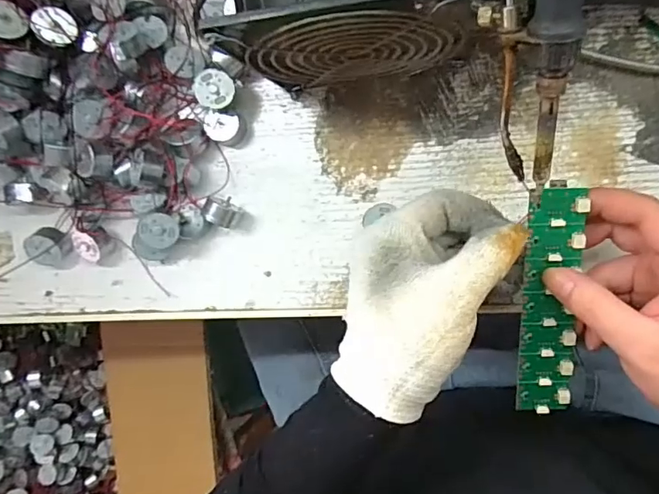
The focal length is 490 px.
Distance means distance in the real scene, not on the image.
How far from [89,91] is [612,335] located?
343 mm

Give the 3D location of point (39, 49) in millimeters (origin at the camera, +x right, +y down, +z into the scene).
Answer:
(-174, -122, 335)

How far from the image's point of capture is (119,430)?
1.918 feet

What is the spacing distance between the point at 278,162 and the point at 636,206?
0.223 m

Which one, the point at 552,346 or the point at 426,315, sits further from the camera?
the point at 552,346

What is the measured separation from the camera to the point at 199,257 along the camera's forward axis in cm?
35.9

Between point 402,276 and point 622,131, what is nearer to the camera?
point 402,276

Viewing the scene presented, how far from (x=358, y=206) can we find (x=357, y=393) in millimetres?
131

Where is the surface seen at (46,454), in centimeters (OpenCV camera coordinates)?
(-32.6, 24.5, 65.8)

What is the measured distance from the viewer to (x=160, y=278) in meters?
0.367

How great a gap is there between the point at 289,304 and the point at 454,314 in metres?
0.150

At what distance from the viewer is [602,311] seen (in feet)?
0.750

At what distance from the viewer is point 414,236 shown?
24.8 centimetres

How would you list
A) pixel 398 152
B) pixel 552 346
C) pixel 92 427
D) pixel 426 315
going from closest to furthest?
pixel 426 315, pixel 552 346, pixel 398 152, pixel 92 427

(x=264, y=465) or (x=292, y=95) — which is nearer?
(x=264, y=465)

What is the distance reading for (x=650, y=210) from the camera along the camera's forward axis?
0.220 metres

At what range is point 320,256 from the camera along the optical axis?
33.9 centimetres

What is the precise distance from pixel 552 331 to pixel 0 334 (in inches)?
24.45

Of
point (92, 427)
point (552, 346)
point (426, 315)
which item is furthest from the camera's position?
point (92, 427)

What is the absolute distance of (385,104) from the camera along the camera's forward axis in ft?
1.054

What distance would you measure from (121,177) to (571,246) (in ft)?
0.925

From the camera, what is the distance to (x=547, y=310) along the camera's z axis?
263mm

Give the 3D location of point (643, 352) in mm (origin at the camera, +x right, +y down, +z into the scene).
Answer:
(151, 51, 218)
